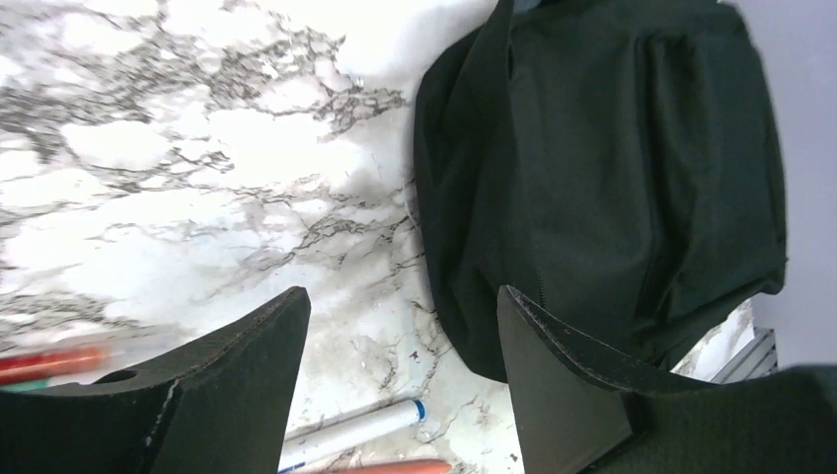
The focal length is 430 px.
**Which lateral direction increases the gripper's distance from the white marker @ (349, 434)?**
right

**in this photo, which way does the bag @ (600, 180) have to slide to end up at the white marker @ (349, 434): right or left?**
left

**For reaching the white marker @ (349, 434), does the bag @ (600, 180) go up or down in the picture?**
down

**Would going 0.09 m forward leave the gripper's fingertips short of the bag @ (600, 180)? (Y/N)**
Y

